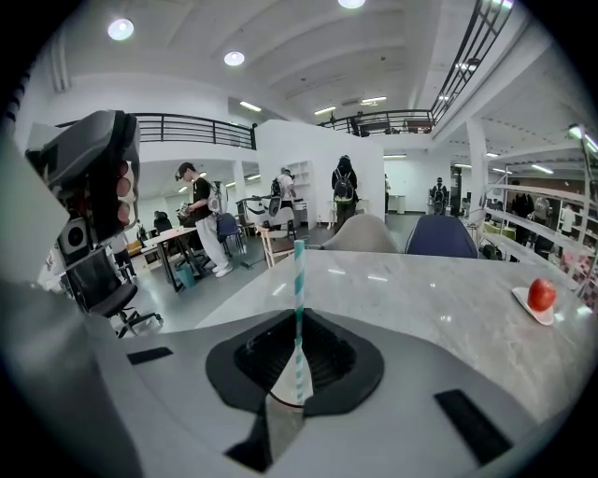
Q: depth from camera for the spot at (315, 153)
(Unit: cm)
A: approx. 325.3 cm
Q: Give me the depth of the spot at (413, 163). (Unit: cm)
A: approx. 370.9 cm
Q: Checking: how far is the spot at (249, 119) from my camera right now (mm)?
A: approx. 4961 mm
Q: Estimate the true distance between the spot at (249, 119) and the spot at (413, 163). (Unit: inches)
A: approx. 269.5 in
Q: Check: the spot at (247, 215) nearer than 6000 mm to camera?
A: yes
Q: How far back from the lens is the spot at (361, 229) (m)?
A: approx. 0.880 m
